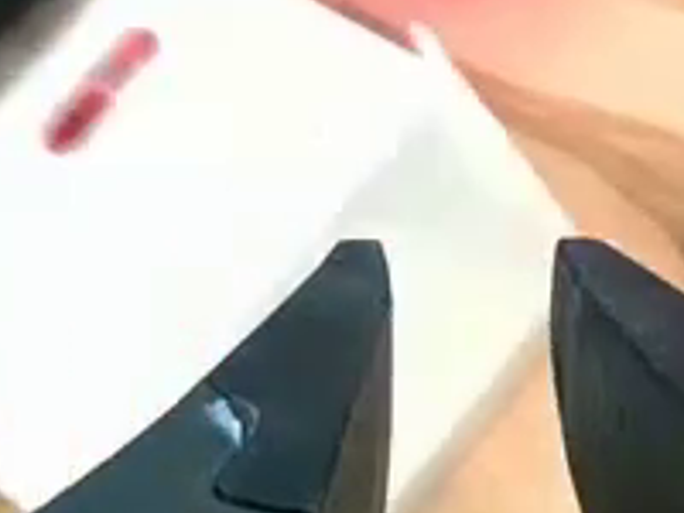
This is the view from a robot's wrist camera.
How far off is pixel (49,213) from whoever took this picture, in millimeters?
405 millimetres
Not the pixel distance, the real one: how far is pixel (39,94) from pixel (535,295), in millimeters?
203 millimetres
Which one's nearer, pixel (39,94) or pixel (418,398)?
pixel (418,398)
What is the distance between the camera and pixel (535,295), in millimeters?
277 millimetres
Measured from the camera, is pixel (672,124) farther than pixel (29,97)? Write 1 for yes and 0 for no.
0
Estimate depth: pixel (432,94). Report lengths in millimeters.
234 millimetres
